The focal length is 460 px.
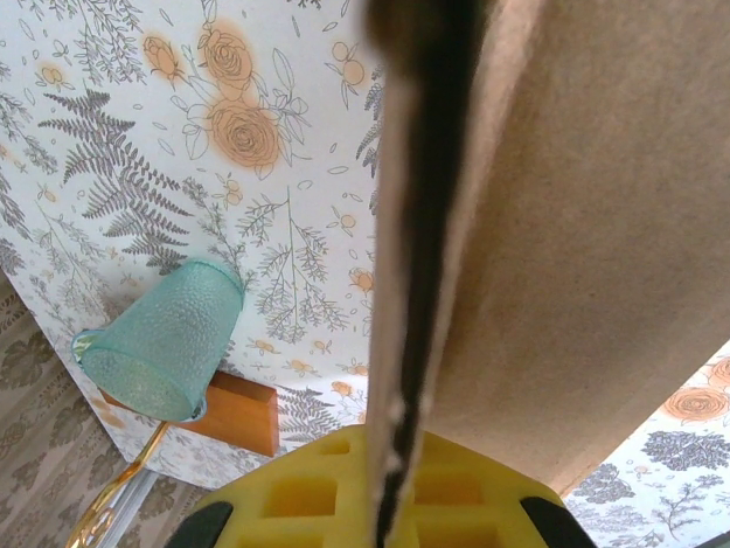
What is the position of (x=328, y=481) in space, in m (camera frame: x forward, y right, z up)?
(0.071, -0.006, -0.032)

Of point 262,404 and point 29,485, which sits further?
point 29,485

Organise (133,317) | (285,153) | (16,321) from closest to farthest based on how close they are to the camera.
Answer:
(285,153) → (133,317) → (16,321)

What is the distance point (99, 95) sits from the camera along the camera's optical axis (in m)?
0.269

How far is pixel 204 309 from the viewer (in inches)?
12.18

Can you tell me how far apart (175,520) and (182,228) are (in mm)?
631

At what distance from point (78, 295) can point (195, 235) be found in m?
0.183

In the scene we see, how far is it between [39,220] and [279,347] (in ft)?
0.717

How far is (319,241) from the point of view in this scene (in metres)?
0.299

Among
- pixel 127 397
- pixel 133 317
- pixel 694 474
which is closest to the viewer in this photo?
pixel 133 317

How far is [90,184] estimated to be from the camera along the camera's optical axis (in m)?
0.322

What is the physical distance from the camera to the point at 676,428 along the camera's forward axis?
325 millimetres

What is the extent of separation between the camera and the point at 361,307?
0.330 metres

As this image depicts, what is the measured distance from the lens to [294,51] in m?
0.221

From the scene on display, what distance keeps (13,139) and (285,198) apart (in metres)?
0.202

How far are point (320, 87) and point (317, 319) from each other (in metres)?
0.180

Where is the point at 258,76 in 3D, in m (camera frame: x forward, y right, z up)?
(0.234, -0.055, 0.102)

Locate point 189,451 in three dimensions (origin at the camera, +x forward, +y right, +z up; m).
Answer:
(0.623, -0.240, -0.243)

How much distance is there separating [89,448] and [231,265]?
51.4cm

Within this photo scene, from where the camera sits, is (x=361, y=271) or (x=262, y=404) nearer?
(x=361, y=271)

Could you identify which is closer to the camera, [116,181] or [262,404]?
[116,181]

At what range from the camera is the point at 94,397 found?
1.929 ft

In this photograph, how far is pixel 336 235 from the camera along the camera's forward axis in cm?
29.1
